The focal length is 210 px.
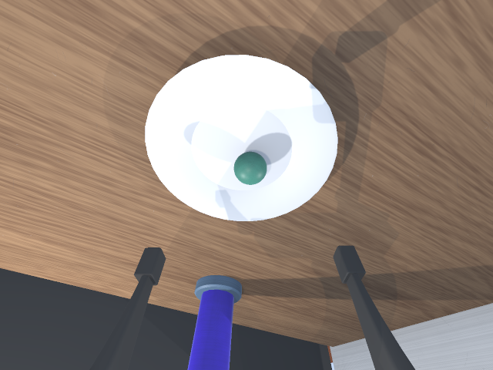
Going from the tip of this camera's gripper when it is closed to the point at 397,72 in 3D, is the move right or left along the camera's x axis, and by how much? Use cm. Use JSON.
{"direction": "right", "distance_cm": 11.6}

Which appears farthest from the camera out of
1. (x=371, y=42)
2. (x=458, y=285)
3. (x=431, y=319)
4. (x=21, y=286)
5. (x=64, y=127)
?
(x=431, y=319)

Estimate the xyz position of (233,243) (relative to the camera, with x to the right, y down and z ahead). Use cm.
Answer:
(-1.9, 9.0, 32.8)

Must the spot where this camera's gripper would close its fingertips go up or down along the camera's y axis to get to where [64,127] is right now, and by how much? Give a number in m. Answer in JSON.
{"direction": "up", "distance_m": 0.099}

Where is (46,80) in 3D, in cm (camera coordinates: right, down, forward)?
(-16.9, -8.8, 18.2)

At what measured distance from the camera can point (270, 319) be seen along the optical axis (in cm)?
53.6

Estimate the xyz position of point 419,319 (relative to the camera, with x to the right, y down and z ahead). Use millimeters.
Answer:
(401, 310, 496)

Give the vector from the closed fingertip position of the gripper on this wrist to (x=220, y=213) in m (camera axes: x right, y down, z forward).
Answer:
(-0.033, -0.009, 0.123)

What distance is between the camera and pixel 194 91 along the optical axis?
0.170 m

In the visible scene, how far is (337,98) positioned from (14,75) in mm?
272

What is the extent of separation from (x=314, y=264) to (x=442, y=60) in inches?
11.87

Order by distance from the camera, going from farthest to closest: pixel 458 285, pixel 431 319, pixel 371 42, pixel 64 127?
pixel 431 319
pixel 458 285
pixel 64 127
pixel 371 42

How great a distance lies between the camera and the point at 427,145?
20.7 centimetres

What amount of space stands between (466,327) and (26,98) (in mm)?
788

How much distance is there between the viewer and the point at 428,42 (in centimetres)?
15.4

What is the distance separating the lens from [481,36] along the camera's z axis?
0.150 m

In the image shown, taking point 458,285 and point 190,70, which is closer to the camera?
point 190,70

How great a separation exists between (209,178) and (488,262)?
1.455 ft

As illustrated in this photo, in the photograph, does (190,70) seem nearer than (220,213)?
Yes

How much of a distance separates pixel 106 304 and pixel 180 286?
0.206m

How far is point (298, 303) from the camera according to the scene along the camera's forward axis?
1.521 feet

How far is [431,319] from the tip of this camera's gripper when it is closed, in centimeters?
61.8

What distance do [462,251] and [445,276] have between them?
80mm

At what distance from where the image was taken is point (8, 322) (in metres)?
0.399

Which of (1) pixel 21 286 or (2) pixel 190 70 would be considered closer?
(2) pixel 190 70

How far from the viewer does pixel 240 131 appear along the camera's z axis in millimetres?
201

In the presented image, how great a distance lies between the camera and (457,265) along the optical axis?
343 millimetres
